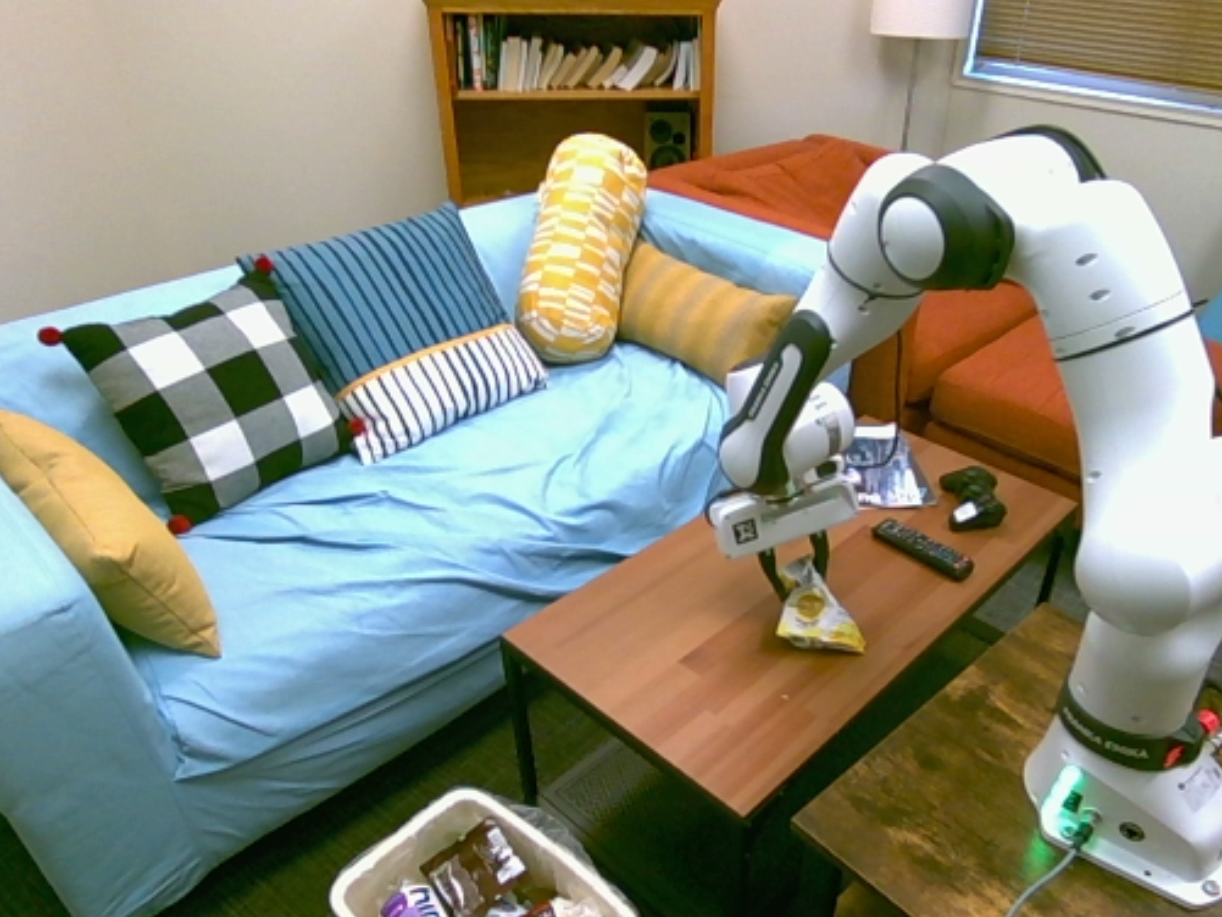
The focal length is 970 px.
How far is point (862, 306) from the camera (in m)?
0.96
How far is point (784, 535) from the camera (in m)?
1.30
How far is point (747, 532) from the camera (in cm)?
128.8
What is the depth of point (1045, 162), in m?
0.80
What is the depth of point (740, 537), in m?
1.29
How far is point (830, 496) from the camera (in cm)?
130.2
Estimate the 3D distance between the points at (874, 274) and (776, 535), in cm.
45.0
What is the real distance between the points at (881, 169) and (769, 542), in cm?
54.0
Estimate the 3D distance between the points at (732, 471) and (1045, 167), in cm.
46.8
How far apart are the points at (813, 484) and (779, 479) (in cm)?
17.3
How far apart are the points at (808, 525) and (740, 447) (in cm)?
24.2
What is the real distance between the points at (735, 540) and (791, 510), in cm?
8.5
